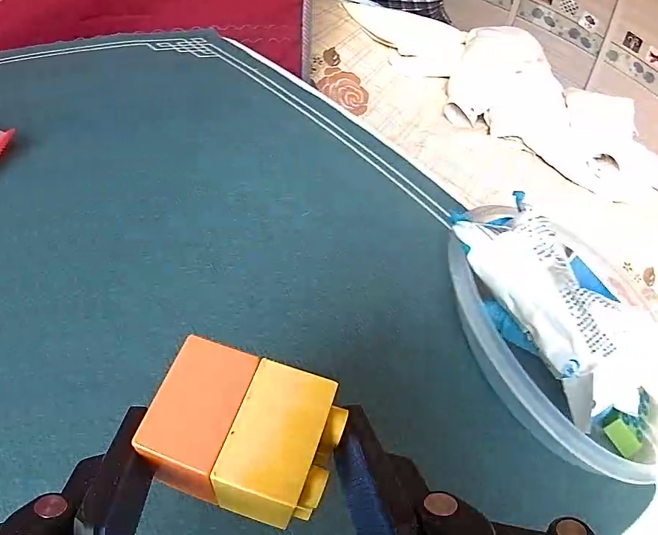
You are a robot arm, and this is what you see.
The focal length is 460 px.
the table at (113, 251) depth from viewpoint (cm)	22.7
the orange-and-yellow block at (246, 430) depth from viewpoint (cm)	9.4
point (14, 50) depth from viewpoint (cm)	39.2
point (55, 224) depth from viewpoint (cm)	22.7
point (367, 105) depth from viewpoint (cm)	101.1
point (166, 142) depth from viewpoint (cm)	32.2
